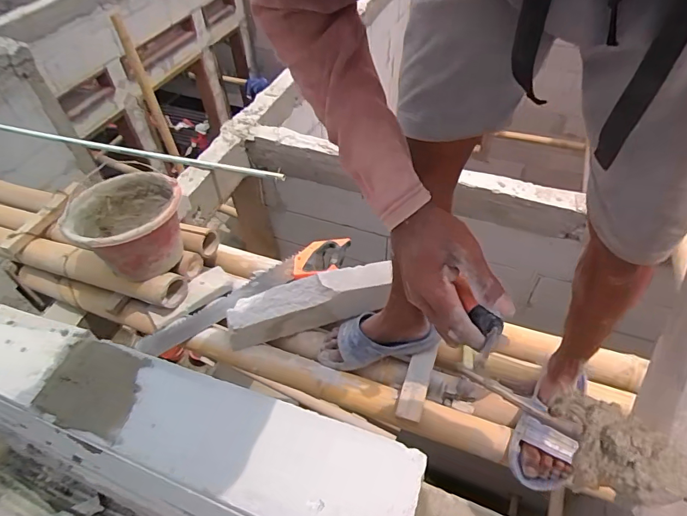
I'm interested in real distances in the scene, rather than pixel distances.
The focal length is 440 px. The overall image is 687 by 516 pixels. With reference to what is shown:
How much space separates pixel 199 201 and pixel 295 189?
43.8 centimetres

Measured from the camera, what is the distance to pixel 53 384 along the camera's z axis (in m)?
0.351

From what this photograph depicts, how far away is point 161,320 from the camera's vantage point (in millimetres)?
993

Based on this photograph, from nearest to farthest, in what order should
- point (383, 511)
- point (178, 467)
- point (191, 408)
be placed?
point (383, 511), point (178, 467), point (191, 408)

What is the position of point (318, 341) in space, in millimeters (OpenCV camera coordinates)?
(-57, 187, 978)

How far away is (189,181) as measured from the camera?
1434 mm

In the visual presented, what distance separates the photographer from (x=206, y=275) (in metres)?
1.047

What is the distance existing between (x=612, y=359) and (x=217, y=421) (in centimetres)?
87.0

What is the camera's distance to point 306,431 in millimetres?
307

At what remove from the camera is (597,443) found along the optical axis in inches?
9.26

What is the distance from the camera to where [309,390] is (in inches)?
34.48

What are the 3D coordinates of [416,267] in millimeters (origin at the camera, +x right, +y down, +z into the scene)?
(64, 8, 381)

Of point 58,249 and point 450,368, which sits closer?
point 450,368

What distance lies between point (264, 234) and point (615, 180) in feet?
5.718

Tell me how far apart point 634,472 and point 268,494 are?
0.207 metres

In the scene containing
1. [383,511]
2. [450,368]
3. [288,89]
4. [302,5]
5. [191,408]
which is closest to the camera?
[383,511]

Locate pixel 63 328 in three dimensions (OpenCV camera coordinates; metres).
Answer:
(-0.246, 0.062, 0.382)

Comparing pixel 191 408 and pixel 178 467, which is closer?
pixel 178 467

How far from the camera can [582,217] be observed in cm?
136.4

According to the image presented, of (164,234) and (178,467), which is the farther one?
(164,234)

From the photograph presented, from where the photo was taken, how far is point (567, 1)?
1.314 ft

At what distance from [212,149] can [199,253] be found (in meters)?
0.645
